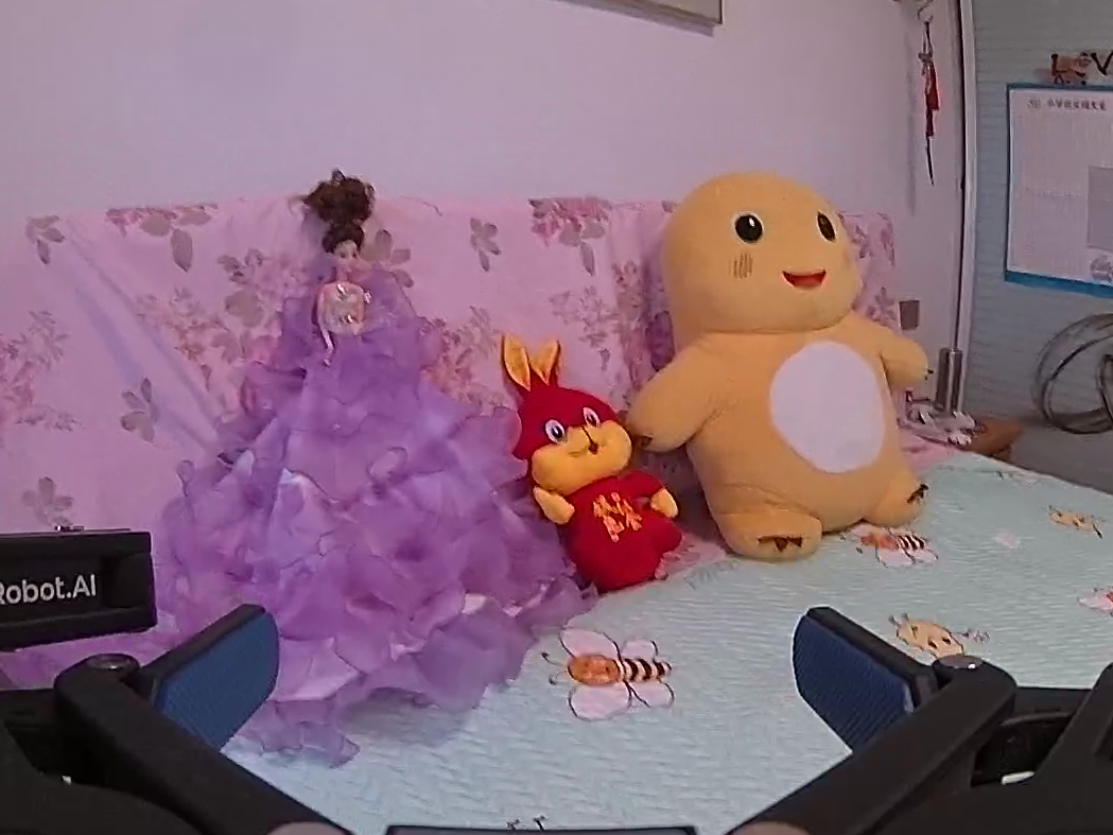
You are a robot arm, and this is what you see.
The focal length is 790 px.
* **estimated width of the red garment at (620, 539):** 5.5 inches
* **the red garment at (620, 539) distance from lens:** 40.2 inches
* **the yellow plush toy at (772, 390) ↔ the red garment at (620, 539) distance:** 13.1 inches
